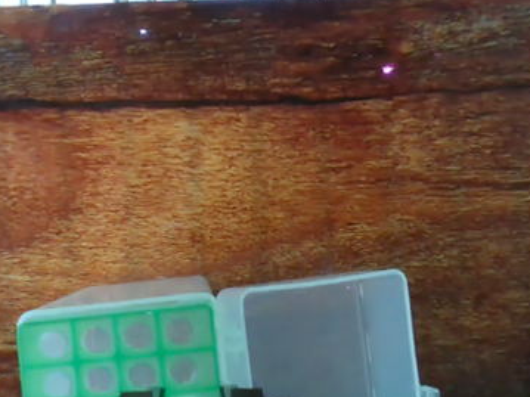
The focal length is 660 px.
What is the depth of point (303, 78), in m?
0.42
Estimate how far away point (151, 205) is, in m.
0.42
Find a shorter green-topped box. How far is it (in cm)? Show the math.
Location: (120, 338)
Endpoints: (20, 363), (216, 348)
Size in the image = sqrt((216 - 20)^2 + (363 - 348)^2) = 197 px
True size: about 8.3 cm
Distance from the camera = focal length * true size / size in the image = 660 * 8.3 / 197 = 27.8 cm
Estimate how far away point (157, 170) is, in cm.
41.6
